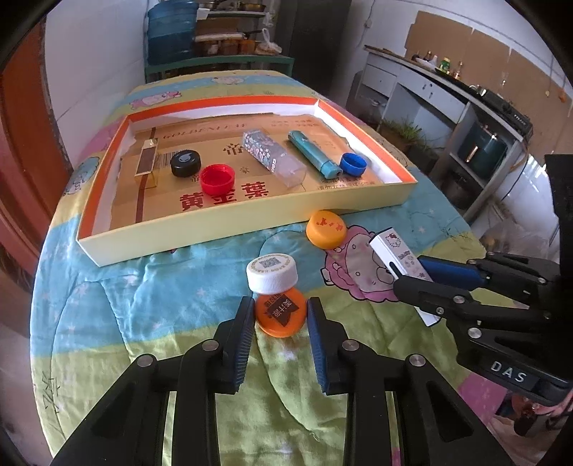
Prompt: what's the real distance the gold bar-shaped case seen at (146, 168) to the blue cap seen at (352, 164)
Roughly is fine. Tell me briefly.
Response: Around 22 cm.

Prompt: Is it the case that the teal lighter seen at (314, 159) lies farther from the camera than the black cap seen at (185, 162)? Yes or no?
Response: Yes

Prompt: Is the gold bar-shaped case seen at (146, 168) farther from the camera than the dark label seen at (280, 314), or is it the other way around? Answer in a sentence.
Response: I think the gold bar-shaped case.

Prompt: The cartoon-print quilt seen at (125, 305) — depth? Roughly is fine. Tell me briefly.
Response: 11 cm.

